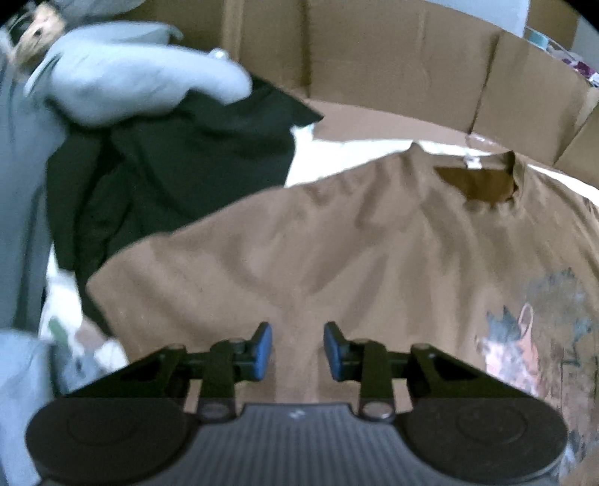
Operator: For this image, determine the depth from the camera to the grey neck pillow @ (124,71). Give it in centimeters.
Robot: That's 17.9 centimeters.
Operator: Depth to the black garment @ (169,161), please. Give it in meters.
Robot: 0.217 meters.
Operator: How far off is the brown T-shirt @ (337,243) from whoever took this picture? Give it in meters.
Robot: About 0.261 meters from the camera.
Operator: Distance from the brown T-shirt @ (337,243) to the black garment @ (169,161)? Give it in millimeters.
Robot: About 176 millimeters apart.
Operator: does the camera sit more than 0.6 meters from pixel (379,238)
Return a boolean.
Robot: False
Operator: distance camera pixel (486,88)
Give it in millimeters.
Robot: Roughly 308 millimeters.
